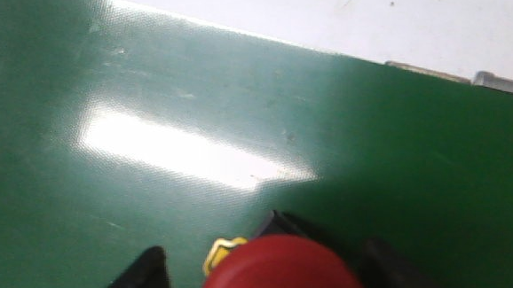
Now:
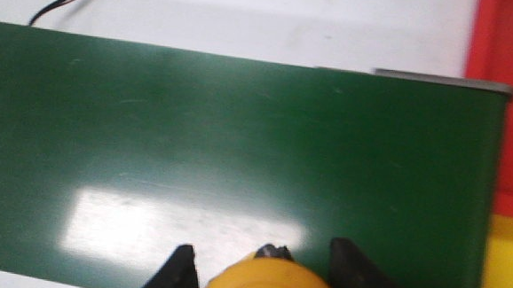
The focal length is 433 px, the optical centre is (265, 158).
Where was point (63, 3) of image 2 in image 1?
out of view
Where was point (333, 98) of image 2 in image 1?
[409, 113]
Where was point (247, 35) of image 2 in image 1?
out of view
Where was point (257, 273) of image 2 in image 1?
moved
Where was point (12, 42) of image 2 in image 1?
out of view
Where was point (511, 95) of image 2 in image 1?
out of view
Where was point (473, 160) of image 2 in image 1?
out of view
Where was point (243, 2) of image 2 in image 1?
out of view
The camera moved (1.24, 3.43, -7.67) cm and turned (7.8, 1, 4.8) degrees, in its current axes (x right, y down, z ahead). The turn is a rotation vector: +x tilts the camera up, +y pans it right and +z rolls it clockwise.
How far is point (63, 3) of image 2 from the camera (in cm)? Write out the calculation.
In image 1: out of view, so can't triangulate
Depth by eye ≈ 34.8 cm
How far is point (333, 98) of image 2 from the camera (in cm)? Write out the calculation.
In image 1: (409, 113)
Lens distortion: small
With the camera's turn undone = (409, 113) rotated by (-7.8, -1, -4.8) degrees = (398, 161)
Shift in x = 398 - 333 = 65 px
Pixels from centre = 398 - 265 = 133 px
Depth = (focal length · move right - pixels from centre · move ahead) / shift = (433 · 1.24 - 133 · (-7.67)) / 65 = (536.92 - (-1020.11)) / 65 = 1557.03 / 65 = 24.0 cm
